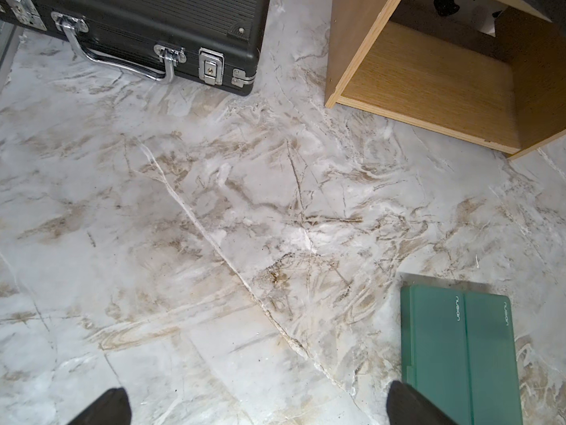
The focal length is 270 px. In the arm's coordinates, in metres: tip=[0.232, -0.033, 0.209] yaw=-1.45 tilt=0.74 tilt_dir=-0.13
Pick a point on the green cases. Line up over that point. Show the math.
Green cases: pixel (436, 338)
Going straight down, the gripper lands at: (218, 345)
Error right in the image ~ 0.243 m
Error up in the image ~ 0.004 m
Image right, in the arm's axes = (cos(yaw), sin(yaw)) = (cos(-1.45), sin(-1.45)) = (0.121, -0.993)
Image up, in the arm's axes = (-sin(yaw), cos(yaw)) = (0.993, 0.121)
Move = error right * image right + error up * image up = 0.243 * (0.121, -0.993) + 0.004 * (0.993, 0.121) = (0.033, -0.241) m
New position = tip + move = (0.232, -0.033) + (0.033, -0.241) = (0.265, -0.274) m
Distance to move = sqrt(0.033**2 + (-0.241)**2) = 0.243 m
Lined up already (within 0.02 m)? 0.243 >= 0.02, so no
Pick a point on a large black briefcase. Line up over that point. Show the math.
Large black briefcase: pixel (149, 26)
Going straight down, the gripper lands at: (218, 345)
Error right in the image ~ -0.082 m
Error up in the image ~ 0.295 m
Image right, in the arm's axes = (cos(yaw), sin(yaw)) = (cos(-1.45), sin(-1.45)) = (0.121, -0.993)
Image up, in the arm's axes = (-sin(yaw), cos(yaw)) = (0.993, 0.121)
Move = error right * image right + error up * image up = -0.082 * (0.121, -0.993) + 0.295 * (0.993, 0.121) = (0.283, 0.117) m
New position = tip + move = (0.232, -0.033) + (0.283, 0.117) = (0.515, 0.084) m
Distance to move = sqrt(0.283**2 + 0.117**2) = 0.306 m
Lined up already (within 0.02 m)? 0.306 >= 0.02, so no
